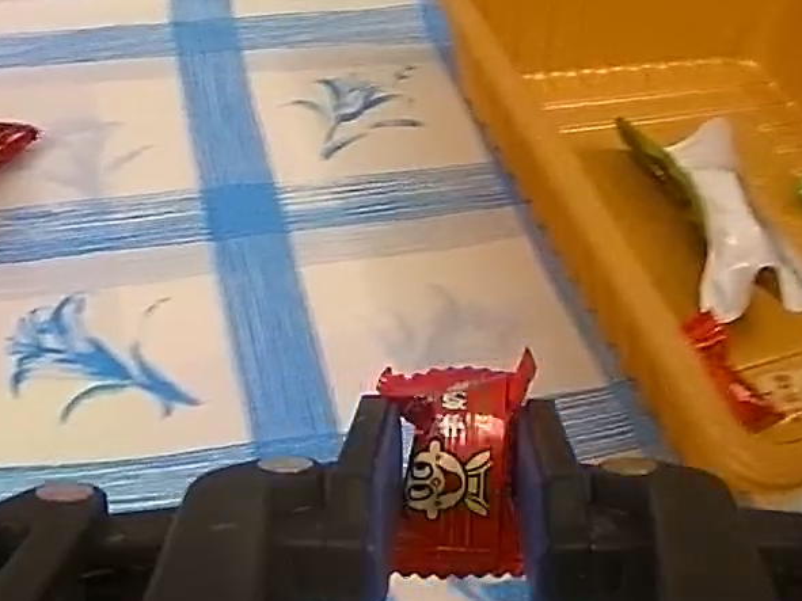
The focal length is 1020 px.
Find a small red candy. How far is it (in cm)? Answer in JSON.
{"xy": [456, 470], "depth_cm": 13.9}
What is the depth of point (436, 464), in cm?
13.9
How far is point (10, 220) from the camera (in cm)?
34.1
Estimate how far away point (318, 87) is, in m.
0.43
